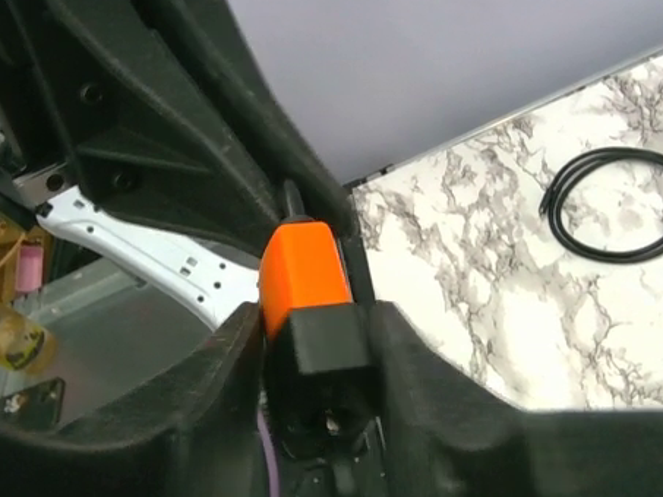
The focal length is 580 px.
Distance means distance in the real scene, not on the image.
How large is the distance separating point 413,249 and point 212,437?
59.1cm

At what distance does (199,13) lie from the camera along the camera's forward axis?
15.6 centimetres

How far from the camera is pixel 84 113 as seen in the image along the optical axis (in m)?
0.168

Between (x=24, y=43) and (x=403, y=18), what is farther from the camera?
(x=403, y=18)

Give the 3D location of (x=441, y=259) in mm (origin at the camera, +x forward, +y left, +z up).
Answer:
(632, -121, -12)

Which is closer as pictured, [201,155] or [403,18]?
[201,155]

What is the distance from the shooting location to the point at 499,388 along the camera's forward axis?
1.724 feet

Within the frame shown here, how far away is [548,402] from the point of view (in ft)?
1.635

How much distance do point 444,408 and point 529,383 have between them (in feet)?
1.559

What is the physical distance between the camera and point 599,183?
0.596 m

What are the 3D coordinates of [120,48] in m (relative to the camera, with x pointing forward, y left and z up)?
(0.144, 0.053, 0.050)

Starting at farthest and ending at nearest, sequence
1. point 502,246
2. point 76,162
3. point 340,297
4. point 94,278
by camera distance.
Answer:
1. point 94,278
2. point 502,246
3. point 76,162
4. point 340,297

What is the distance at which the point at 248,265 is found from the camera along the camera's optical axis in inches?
20.24

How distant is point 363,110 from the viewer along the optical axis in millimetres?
722

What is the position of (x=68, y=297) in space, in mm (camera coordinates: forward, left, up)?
(897, 408, -76)

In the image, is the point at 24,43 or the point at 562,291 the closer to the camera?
the point at 24,43

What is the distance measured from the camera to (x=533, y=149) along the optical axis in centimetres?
66.0

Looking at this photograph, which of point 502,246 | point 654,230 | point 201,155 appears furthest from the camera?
point 502,246

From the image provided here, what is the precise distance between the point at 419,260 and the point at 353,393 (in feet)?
1.760

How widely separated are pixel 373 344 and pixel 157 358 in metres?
0.676

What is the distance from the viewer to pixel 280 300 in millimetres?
127

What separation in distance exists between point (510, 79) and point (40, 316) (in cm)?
77.2

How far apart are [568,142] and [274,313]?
23.62 inches
